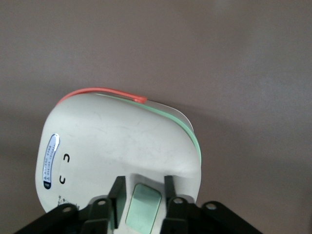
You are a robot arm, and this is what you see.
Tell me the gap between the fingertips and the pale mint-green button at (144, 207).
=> 51 millimetres
